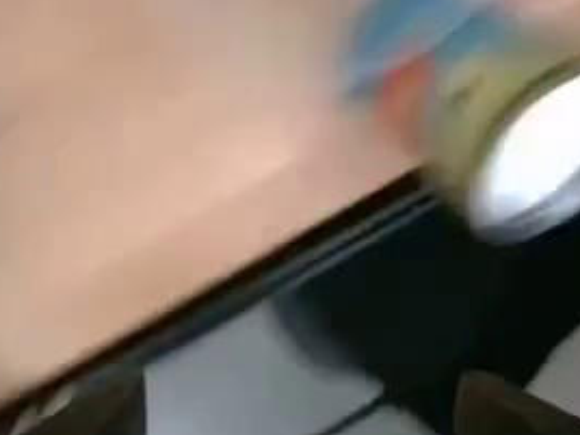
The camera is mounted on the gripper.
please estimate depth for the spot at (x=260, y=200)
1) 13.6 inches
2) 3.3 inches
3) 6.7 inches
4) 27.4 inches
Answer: 1)
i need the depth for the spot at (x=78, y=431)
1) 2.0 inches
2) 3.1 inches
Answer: 2)
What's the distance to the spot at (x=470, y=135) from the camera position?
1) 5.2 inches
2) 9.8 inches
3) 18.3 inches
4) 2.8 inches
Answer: 2)
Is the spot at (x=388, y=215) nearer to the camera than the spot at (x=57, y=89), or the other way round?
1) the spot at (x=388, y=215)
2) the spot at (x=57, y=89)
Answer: 2)
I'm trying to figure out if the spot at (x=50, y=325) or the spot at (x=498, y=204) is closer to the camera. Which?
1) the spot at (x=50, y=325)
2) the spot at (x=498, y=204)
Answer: 2)
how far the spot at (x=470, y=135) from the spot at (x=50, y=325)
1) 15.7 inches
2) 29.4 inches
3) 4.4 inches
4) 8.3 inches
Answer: 4)
